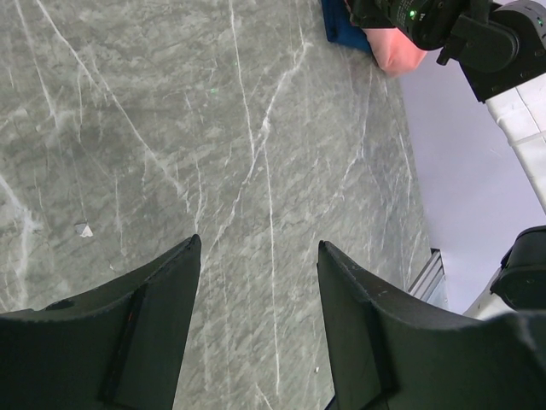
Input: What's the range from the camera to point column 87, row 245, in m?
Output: about 0.282 meters
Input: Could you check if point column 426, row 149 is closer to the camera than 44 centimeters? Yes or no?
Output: no
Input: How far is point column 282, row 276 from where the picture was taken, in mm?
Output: about 442 millimeters
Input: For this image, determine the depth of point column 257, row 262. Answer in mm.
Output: about 411 millimeters
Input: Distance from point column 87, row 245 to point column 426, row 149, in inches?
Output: about 25.6 inches
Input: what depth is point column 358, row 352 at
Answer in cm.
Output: about 8.0 centimeters
